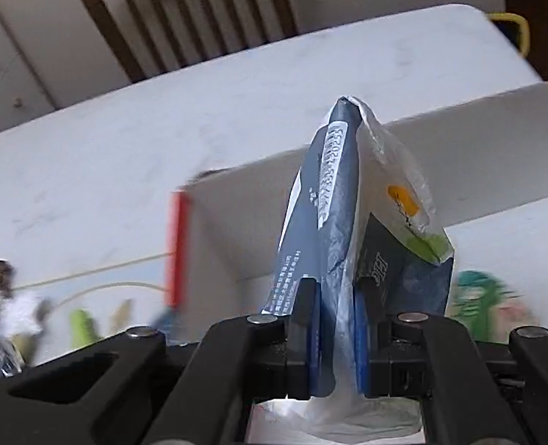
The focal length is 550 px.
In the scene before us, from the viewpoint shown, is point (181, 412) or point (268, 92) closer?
point (181, 412)

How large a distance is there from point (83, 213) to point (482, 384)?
1.785ft

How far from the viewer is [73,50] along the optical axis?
1.351 m

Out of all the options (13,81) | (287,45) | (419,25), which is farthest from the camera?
(13,81)

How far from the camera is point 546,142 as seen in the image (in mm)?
339

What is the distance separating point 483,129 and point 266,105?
0.288 meters

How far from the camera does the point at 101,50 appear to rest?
135.9 cm

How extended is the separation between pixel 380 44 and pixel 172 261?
0.383 m

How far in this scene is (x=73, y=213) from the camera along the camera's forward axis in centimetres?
57.0

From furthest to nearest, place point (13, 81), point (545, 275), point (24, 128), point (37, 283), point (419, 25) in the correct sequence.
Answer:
point (13, 81), point (24, 128), point (419, 25), point (37, 283), point (545, 275)

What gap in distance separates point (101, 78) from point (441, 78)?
3.742 ft

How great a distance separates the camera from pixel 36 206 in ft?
1.974

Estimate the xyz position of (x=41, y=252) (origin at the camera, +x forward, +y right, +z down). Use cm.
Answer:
(54.5, -24.6, 3.6)

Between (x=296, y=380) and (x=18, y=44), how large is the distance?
4.907 ft

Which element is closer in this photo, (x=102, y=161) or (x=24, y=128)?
(x=102, y=161)

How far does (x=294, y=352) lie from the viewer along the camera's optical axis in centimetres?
9.6

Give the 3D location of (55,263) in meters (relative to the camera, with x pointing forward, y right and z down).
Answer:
(0.527, -0.222, 0.045)

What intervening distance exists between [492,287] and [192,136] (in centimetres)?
37.2

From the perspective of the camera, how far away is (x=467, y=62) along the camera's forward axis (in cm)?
51.4

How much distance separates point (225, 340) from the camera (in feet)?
0.299

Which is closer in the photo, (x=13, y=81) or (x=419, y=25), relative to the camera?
(x=419, y=25)

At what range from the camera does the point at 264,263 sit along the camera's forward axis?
419 millimetres

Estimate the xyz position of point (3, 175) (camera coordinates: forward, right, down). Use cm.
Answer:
(67.7, -36.6, -5.4)
